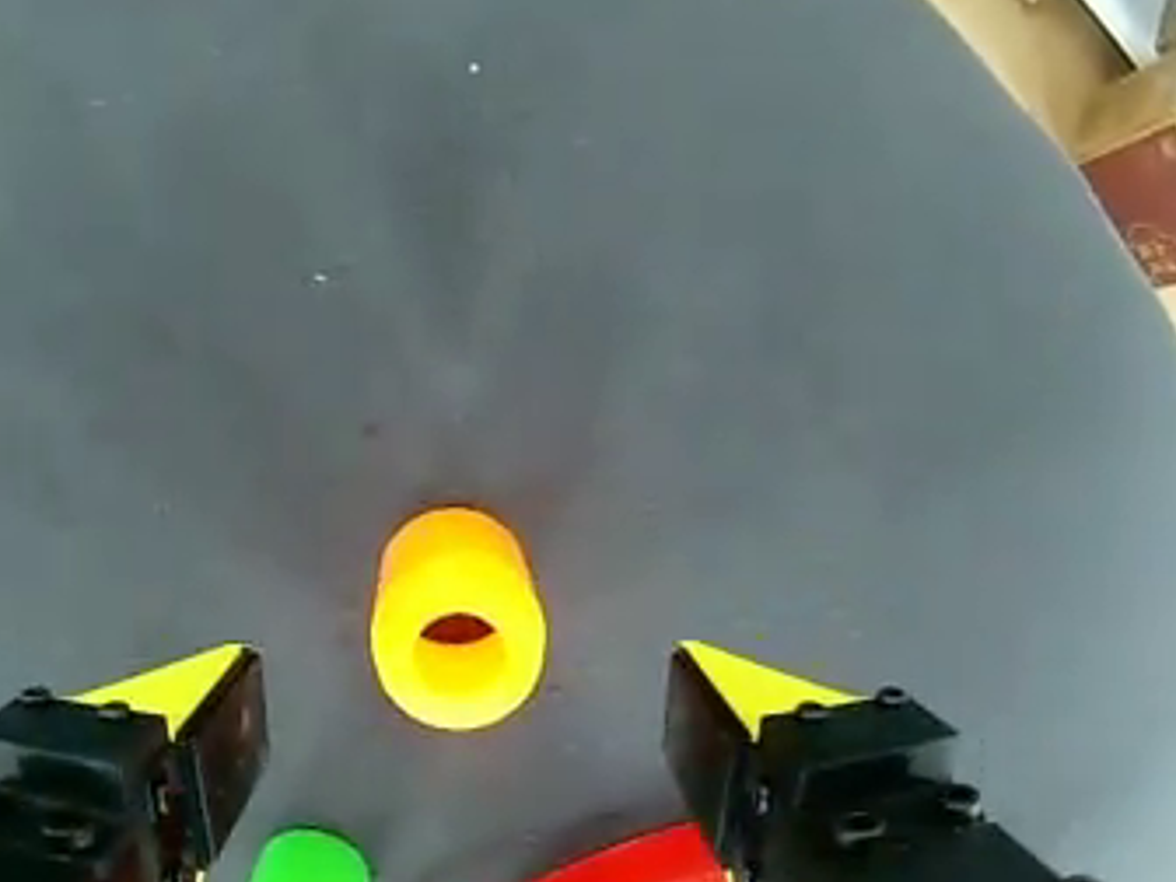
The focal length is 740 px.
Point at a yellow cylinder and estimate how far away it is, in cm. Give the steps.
Position in the image: (456, 624)
Edge pixels: (372, 619), (544, 619)
Size in the image = 544 - 372 = 172 px
Physical size ≈ 2.8 cm
Distance from the camera = focal length × physical size / size in the image = 740 × 2.8 / 172 = 12.0 cm
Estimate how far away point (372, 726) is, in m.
0.159
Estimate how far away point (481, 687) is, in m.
0.113
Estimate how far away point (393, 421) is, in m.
0.163
